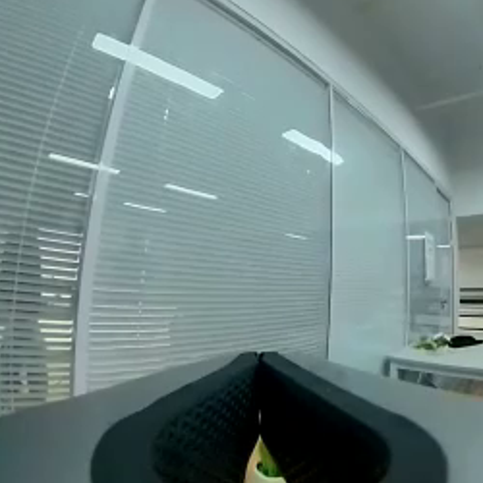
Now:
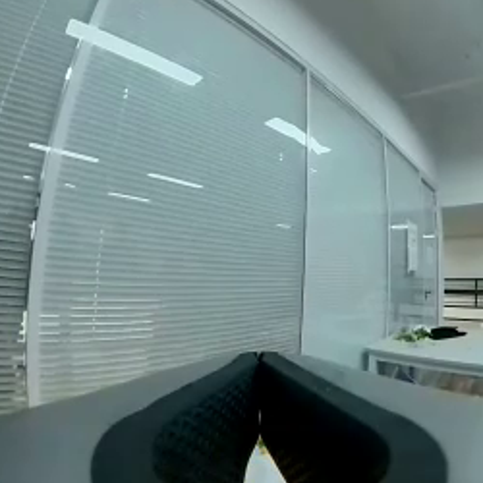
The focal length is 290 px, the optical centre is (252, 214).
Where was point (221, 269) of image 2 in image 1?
[253, 278]
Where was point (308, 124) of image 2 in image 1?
[332, 138]
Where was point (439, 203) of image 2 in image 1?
[454, 213]
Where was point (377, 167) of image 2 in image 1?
[394, 178]
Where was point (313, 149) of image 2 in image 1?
[332, 161]
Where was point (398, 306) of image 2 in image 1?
[415, 316]
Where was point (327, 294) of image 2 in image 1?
[348, 303]
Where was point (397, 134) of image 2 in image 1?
[412, 145]
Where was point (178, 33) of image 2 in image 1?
[212, 50]
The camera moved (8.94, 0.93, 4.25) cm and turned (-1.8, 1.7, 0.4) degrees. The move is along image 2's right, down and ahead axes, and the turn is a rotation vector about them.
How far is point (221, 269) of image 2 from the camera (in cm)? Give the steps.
Match in image 1: (253, 278)
Lens distortion: small
Corrected for the turn = (253, 278) rotated by (1.8, -1.7, -0.4) degrees = (245, 269)
Shift in x = 245 − 221 = 24 px
Pixels from centre = 245 − 252 = -7 px
Depth = (focal length × move right − pixels from centre × move ahead) ÷ shift = (290 × 8.94 − (-7) × 4.25) ÷ 24 = (2592.6 − (-29.75)) ÷ 24 = 2622.35 ÷ 24 = 109.3 cm
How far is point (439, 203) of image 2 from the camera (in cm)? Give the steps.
Match in image 1: (454, 213)
Lens distortion: too large to triangulate
Depth ≈ 381.0 cm
